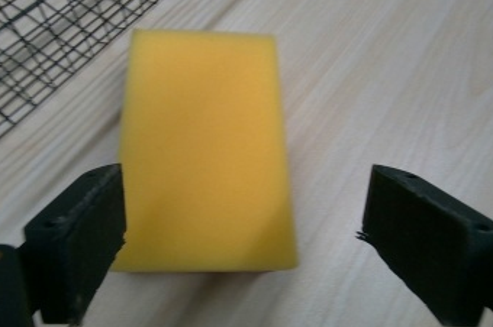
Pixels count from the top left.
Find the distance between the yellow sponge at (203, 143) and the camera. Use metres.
The camera sees the yellow sponge at (203, 143) at a depth of 0.131 metres.
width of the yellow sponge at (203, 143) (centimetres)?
From the image, the width of the yellow sponge at (203, 143) is estimated at 6.8 centimetres.
